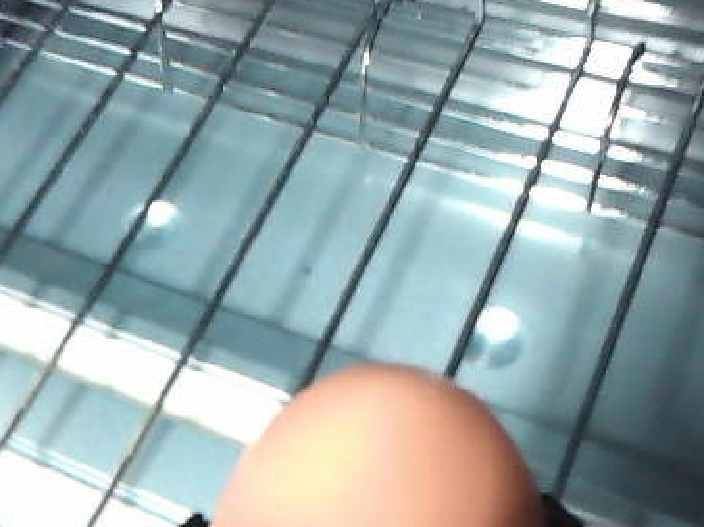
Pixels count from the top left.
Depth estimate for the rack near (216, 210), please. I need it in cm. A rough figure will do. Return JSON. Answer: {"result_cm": 26}
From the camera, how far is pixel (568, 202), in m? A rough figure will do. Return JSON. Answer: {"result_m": 0.24}
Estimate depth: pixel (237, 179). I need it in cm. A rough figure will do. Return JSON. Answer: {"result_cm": 26}
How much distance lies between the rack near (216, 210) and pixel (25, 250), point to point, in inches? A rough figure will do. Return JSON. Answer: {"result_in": 2}
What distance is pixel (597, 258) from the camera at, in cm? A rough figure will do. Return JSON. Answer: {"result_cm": 23}
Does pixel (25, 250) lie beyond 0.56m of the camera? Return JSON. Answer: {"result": false}
